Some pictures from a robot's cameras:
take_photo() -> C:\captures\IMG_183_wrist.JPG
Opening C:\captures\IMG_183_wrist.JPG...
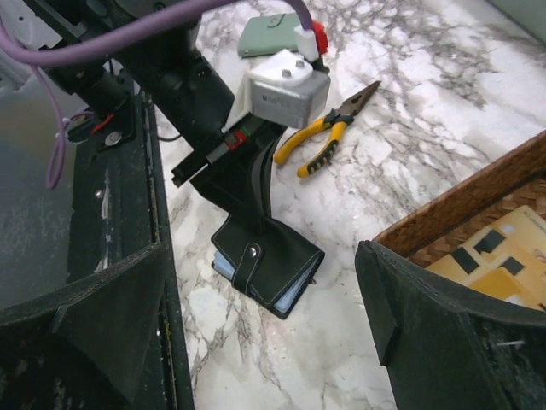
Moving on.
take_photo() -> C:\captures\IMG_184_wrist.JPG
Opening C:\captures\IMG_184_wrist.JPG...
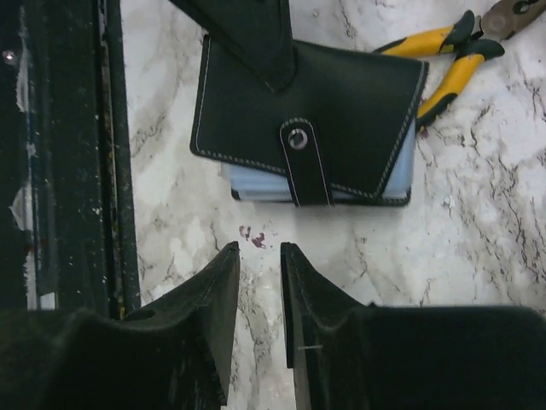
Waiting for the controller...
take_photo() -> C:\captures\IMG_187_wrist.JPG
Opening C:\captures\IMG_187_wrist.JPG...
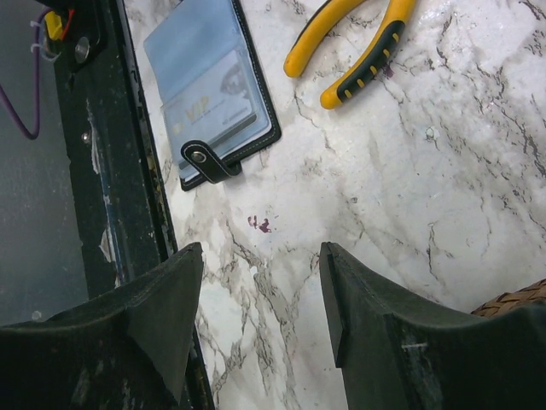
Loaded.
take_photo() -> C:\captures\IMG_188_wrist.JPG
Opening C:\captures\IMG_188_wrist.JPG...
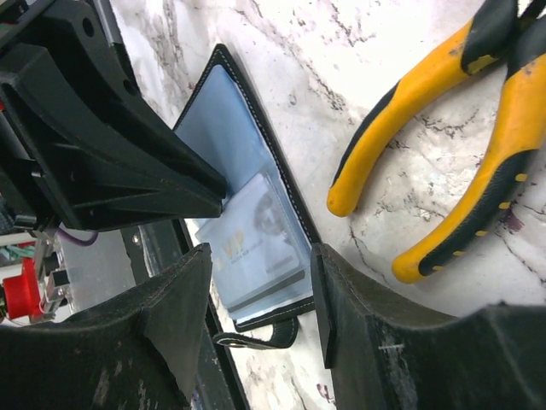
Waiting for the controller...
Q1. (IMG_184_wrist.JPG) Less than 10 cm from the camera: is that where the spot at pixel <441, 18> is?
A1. No

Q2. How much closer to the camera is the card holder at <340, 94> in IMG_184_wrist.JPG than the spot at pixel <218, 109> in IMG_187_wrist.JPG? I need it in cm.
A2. 9.5 cm

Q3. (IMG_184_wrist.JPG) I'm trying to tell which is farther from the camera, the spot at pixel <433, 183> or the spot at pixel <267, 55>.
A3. The spot at pixel <433, 183>

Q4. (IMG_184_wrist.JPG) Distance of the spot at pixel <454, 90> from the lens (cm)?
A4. Approx. 19.3 cm

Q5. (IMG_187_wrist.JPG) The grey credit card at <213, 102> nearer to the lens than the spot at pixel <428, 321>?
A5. No

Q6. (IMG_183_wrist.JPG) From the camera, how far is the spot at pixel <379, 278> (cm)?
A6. Approx. 12.4 cm

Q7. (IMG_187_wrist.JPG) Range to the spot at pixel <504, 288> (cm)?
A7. Approx. 16.0 cm

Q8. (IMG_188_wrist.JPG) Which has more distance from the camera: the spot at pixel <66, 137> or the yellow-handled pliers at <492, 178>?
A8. The spot at pixel <66, 137>

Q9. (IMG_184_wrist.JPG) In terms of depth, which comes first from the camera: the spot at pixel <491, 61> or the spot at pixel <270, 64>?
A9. The spot at pixel <270, 64>

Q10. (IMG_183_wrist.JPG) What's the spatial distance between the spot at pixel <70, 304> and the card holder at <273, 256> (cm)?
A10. Approx. 24.9 cm

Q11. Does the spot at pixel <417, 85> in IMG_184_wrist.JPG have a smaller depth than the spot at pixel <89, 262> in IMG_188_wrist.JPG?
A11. Yes

